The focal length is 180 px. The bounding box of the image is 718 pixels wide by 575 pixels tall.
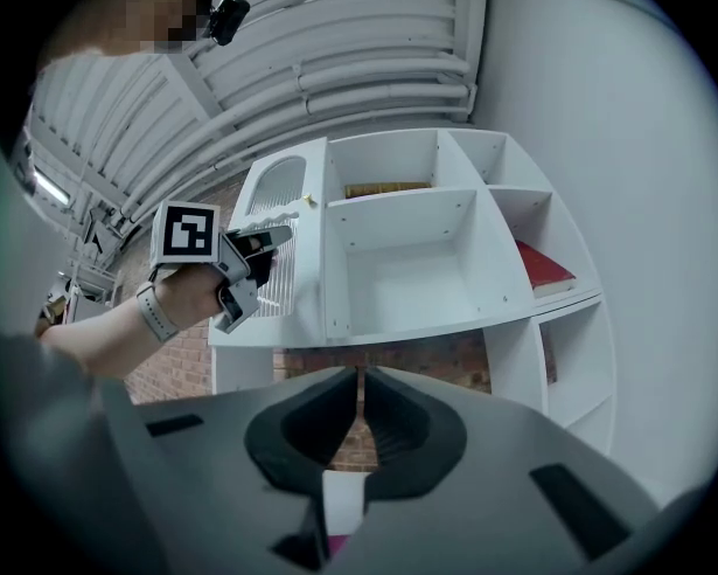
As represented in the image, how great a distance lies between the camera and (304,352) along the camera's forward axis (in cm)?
61.0

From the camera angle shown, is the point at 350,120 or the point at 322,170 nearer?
the point at 322,170

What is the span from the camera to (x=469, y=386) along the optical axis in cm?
48.2

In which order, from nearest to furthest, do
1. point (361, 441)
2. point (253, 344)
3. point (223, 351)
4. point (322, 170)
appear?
point (253, 344) < point (223, 351) < point (322, 170) < point (361, 441)

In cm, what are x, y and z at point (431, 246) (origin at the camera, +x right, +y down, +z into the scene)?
(25.1, -14.4, 57.5)

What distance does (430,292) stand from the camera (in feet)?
1.754

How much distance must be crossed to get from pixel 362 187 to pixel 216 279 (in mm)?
365

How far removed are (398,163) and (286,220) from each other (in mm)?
480

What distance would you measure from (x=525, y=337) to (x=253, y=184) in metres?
0.831

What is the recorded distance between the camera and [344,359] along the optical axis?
0.580m

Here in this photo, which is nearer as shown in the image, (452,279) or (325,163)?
(325,163)

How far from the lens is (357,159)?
1.849ft

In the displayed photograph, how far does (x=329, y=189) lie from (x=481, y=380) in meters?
0.769

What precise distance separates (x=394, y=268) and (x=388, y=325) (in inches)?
7.44

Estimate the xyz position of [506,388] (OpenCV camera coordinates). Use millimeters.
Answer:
(370, 258, 331)

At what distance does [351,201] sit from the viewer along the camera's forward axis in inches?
15.54

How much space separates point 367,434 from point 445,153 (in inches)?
38.13

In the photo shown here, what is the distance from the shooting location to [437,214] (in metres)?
0.446

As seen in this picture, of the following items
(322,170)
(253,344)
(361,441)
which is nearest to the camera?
(253,344)

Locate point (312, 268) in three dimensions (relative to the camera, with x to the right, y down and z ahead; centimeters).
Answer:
(-9.1, -3.7, 33.7)

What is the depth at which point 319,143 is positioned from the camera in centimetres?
47.8

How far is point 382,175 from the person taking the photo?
63.5 cm
